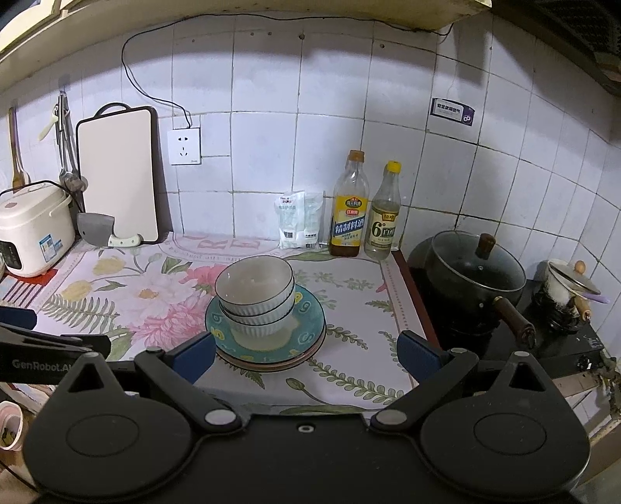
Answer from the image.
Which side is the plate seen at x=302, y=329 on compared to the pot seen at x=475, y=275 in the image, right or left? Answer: left
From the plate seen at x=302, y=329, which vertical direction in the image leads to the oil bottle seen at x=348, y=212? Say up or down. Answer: up
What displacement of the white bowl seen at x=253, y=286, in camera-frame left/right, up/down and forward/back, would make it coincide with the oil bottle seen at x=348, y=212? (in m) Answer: 0.18 to the right, then 0.16 up, then 0.23 forward
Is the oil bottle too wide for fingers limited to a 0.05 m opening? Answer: yep
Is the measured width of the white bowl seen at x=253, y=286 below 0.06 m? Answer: nope
